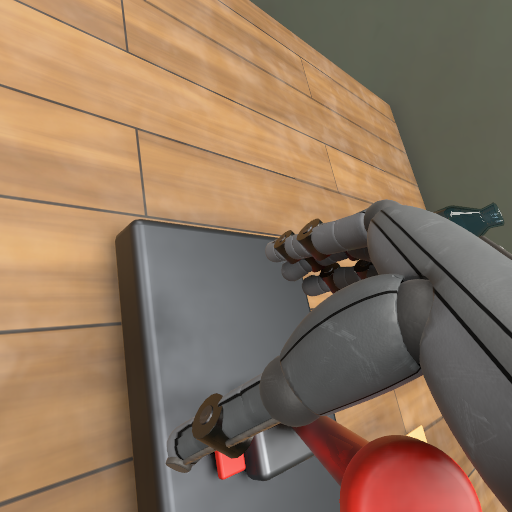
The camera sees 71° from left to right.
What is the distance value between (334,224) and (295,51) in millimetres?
605

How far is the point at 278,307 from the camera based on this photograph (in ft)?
1.05

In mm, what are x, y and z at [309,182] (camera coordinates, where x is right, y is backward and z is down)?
(77, -511, -105)

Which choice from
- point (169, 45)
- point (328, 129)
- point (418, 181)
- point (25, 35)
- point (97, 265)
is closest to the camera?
point (97, 265)

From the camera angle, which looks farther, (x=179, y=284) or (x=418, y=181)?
(x=418, y=181)

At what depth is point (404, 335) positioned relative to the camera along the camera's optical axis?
0.245ft

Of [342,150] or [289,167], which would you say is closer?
[289,167]

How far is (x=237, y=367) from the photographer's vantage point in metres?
0.27

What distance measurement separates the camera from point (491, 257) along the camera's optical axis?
74 millimetres

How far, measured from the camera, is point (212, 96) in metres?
0.42

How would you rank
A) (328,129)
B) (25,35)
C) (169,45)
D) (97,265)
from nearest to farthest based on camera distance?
(97,265) → (25,35) → (169,45) → (328,129)

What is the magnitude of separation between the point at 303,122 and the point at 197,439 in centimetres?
53.4

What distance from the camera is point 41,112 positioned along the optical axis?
274mm

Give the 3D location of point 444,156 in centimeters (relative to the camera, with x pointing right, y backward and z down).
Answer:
(42.5, -80.5, -22.4)

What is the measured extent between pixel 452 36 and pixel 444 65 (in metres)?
0.06

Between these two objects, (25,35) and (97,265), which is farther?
(25,35)

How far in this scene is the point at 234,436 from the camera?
103mm

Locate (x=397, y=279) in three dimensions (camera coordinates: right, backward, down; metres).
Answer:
(0.032, -0.080, 0.005)

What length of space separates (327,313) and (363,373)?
1.5 centimetres

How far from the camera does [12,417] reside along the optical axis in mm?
202

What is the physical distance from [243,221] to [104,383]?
0.21 meters

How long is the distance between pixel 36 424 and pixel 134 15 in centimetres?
39.4

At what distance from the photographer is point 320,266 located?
18.1 centimetres
